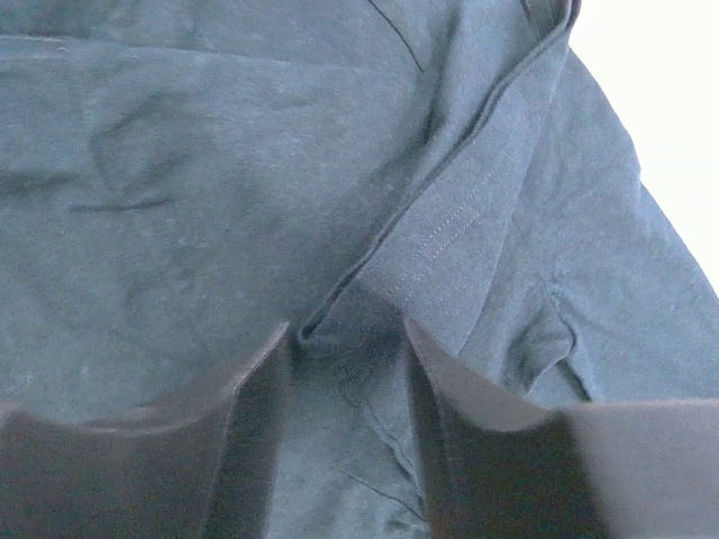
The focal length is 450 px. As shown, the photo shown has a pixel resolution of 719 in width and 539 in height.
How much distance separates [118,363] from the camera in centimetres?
16.0

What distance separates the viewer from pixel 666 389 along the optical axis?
240mm

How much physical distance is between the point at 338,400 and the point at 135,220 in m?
0.103

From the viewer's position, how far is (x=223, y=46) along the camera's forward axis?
0.510 ft

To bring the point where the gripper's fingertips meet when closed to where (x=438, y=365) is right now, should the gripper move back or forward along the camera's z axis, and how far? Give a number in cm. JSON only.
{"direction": "back", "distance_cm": 4.6}

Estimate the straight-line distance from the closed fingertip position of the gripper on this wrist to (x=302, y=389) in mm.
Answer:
41

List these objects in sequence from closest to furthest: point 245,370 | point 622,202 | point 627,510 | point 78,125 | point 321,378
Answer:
point 627,510 < point 245,370 < point 78,125 < point 321,378 < point 622,202

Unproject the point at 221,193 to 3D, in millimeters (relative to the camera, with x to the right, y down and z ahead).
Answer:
(-51, -29, 162)

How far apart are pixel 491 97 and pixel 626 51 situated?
8.5 centimetres

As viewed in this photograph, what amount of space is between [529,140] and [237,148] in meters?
0.117

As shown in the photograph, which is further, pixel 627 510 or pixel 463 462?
pixel 463 462

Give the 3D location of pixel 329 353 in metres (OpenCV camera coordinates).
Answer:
(-0.012, 0.031, 0.172)

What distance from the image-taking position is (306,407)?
0.578ft

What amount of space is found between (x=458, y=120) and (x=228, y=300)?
113mm

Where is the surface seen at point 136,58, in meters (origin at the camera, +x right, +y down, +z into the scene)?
(-0.076, -0.072, 0.148)

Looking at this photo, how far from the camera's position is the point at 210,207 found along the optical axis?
0.162m

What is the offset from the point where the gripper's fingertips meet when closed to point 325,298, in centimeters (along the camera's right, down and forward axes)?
(-0.9, -0.9, 2.2)

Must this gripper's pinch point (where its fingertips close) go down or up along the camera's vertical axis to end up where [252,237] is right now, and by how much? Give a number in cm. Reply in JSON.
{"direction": "up", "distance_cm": 3.2}

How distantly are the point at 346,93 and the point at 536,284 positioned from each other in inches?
4.59

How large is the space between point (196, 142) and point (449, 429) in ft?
0.439

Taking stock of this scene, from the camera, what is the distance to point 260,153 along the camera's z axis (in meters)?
0.165

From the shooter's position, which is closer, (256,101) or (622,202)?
(256,101)

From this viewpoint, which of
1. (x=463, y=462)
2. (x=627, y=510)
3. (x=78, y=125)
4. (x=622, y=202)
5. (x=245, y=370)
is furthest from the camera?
(x=622, y=202)

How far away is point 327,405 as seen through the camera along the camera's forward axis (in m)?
0.180

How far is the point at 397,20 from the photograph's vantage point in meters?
0.171

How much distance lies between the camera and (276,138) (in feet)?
0.543
